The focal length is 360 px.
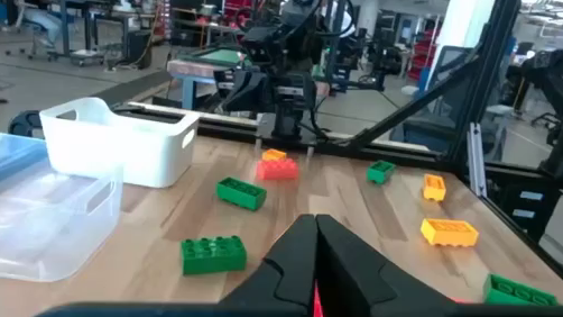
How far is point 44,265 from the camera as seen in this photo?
312 mm

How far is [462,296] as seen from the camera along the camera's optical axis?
0.378 m

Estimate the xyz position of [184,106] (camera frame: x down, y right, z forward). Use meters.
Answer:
(-0.248, -0.463, 1.755)

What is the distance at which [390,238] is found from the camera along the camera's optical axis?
1.538ft

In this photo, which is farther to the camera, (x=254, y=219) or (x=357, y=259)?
(x=254, y=219)

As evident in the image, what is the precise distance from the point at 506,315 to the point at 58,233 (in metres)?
0.344

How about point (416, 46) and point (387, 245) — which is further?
point (416, 46)

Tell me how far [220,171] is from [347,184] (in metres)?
0.214

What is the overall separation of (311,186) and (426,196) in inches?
7.82

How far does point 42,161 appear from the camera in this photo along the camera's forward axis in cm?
50.7

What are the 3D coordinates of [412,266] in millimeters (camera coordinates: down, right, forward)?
(127, 153, 417)

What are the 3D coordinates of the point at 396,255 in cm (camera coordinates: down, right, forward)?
(11.8, 14.0, 43.6)

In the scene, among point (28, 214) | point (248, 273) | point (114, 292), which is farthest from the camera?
point (248, 273)

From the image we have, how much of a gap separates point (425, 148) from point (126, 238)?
665 millimetres

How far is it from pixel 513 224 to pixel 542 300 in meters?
0.217

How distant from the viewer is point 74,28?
4806mm

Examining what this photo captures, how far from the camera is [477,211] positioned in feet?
1.916

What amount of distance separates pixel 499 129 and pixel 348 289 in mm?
1756

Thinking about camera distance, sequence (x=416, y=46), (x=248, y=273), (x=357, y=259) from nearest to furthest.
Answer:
(x=357, y=259) < (x=248, y=273) < (x=416, y=46)

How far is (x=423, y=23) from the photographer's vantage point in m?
4.033

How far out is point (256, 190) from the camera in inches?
19.61

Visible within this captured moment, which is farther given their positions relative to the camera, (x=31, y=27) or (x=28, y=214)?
(x=31, y=27)

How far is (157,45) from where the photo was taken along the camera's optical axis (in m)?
5.029
